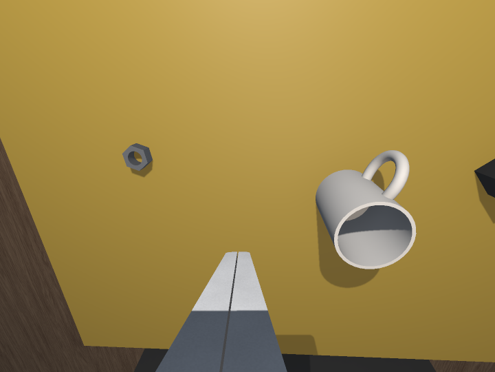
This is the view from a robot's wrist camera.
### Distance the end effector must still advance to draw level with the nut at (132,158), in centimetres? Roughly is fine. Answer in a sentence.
In the pointing direction, the distance still to close between the jaws and the nut at (132,158) is 14 cm.

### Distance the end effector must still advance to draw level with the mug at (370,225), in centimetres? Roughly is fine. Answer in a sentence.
In the pointing direction, the distance still to close between the jaws and the mug at (370,225) is 11 cm.

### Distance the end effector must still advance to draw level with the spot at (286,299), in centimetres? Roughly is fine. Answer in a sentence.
In the pointing direction, the distance still to close between the jaws and the spot at (286,299) is 16 cm.

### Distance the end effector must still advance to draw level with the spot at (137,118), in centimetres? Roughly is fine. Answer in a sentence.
In the pointing direction, the distance still to close between the jaws and the spot at (137,118) is 14 cm.

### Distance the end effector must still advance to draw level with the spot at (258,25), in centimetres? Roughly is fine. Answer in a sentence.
In the pointing direction, the distance still to close between the jaws and the spot at (258,25) is 12 cm.

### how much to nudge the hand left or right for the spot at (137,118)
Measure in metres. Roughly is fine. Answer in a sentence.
In the left-right direction, the spot at (137,118) is displaced from the claw by 0.12 m left.

